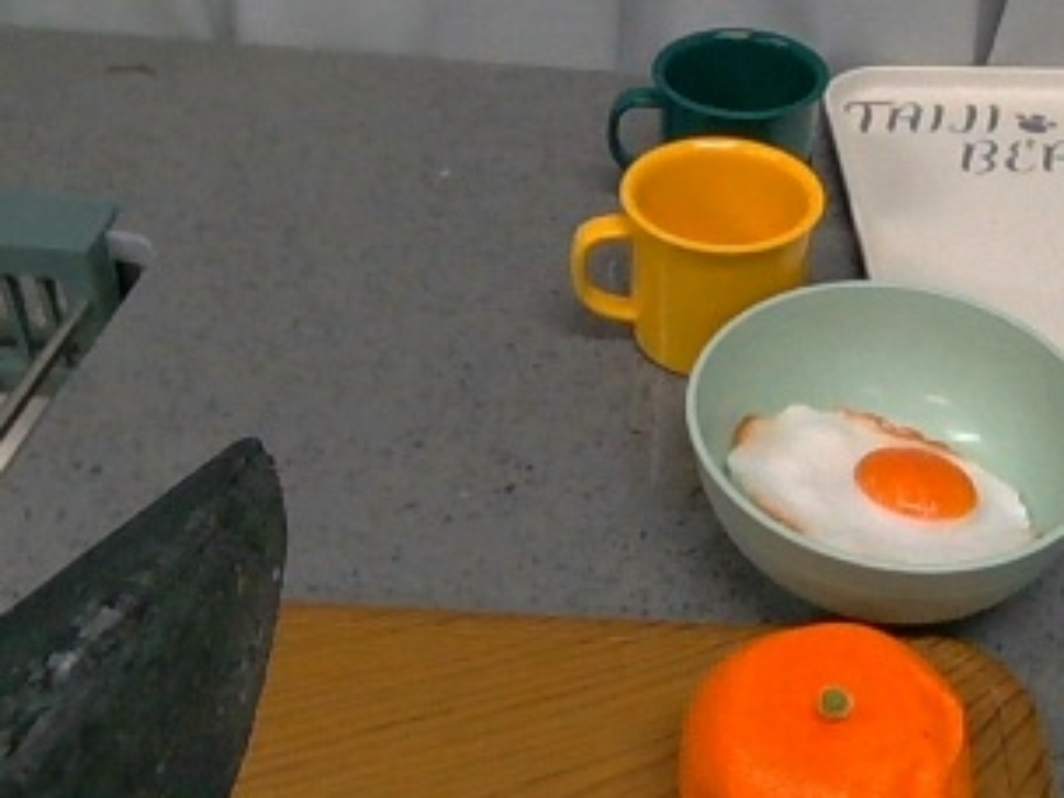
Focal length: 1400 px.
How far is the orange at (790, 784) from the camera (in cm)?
34.2
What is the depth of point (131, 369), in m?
0.54
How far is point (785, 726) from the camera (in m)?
0.34
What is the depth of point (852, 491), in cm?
46.4
